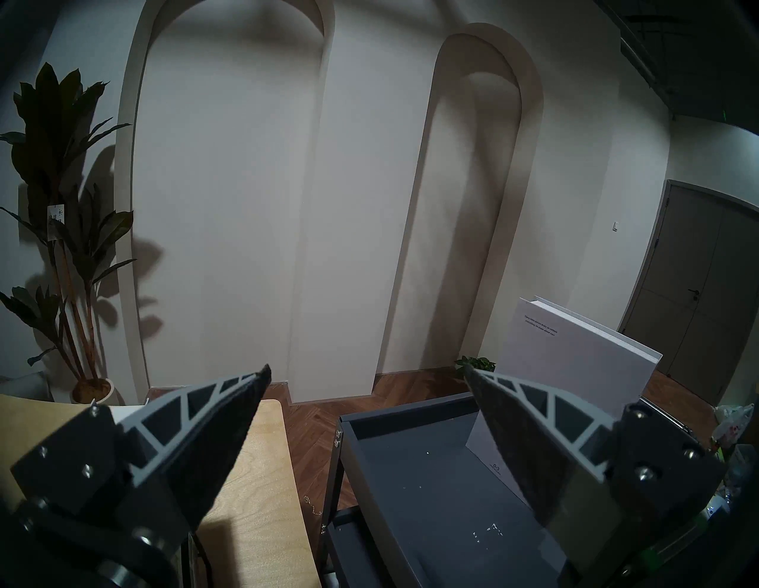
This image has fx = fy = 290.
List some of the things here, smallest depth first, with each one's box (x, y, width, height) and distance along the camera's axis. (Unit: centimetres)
white box: [466, 298, 196, 206]; 33.7 cm
dark gray utility cart: [317, 393, 248, 195]; 34.6 cm
green potted plant: [455, 355, 40, 23]; 191.0 cm

